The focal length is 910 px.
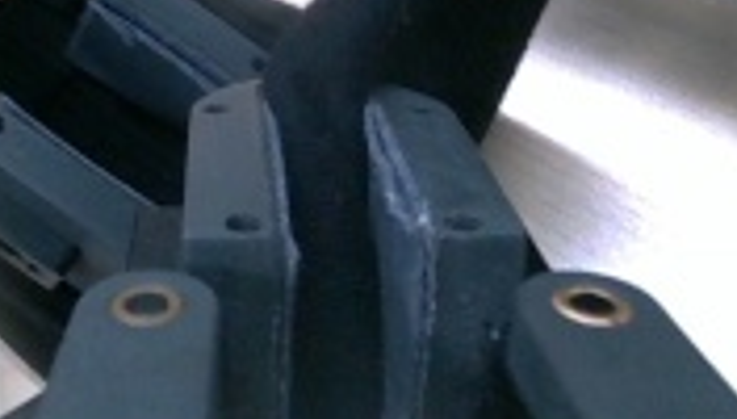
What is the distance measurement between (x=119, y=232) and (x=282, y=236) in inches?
2.34

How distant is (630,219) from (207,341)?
0.095 meters

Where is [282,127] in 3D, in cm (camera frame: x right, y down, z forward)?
(-0.9, -0.9, 9.7)

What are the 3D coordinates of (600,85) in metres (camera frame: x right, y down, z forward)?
(0.038, -0.021, 0.156)

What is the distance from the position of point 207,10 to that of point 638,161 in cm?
7.3

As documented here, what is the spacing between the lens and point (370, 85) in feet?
0.326

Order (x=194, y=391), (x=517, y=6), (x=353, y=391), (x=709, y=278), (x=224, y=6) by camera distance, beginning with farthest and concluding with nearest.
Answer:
(x=224, y=6), (x=709, y=278), (x=517, y=6), (x=353, y=391), (x=194, y=391)

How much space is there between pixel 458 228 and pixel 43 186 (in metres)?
0.071

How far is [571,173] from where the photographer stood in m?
0.150

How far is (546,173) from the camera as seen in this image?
0.152m

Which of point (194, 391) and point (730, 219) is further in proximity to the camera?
point (730, 219)

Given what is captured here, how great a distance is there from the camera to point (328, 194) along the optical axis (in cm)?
9.4

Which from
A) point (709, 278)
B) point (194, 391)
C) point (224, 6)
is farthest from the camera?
point (224, 6)

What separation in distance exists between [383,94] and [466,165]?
0.018 metres

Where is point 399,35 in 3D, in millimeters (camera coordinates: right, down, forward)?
(3, -19, 101)

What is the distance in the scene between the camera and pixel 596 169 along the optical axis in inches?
5.88

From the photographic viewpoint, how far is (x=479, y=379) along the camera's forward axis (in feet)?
0.256

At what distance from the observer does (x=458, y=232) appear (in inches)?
2.93

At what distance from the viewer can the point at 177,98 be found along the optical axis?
0.150 m

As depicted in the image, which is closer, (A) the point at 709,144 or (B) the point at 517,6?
(B) the point at 517,6

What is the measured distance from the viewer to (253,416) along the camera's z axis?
7.7 centimetres

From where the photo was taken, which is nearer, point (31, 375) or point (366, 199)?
point (366, 199)
